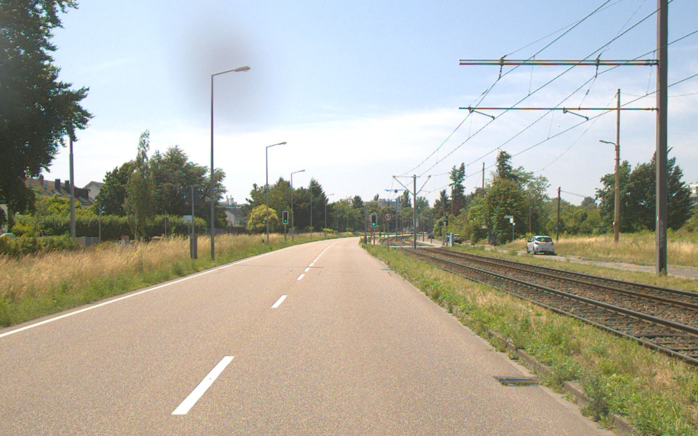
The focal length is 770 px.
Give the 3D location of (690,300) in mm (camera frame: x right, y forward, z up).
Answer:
(9372, 20953, -2157)

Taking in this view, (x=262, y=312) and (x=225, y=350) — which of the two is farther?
(x=262, y=312)

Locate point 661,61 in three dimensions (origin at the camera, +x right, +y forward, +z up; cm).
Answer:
(1093, 2677, 522)

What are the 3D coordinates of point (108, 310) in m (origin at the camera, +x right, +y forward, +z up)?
(-4.68, 15.07, -1.72)

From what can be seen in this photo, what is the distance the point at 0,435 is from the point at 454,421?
3.53 m

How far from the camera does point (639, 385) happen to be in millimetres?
6929

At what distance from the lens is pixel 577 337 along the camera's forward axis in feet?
35.6

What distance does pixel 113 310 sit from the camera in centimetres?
1511

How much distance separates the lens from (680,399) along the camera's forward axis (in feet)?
21.8

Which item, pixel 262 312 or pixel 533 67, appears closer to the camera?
pixel 262 312

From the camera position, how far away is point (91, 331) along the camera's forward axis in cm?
1190

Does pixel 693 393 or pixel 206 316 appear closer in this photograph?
pixel 693 393

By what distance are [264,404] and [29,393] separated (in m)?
2.37

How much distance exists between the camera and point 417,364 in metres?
9.10

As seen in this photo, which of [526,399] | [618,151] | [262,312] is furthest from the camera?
[618,151]

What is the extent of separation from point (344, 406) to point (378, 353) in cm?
307

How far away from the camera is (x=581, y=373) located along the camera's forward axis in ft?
24.7

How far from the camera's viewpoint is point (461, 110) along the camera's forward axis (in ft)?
89.6

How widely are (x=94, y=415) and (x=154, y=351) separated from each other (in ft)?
11.1

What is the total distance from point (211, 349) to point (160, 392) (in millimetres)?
2665

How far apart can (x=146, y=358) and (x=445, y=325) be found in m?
5.59

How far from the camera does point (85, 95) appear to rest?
33979 millimetres

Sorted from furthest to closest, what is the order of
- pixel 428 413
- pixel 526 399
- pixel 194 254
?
1. pixel 194 254
2. pixel 526 399
3. pixel 428 413
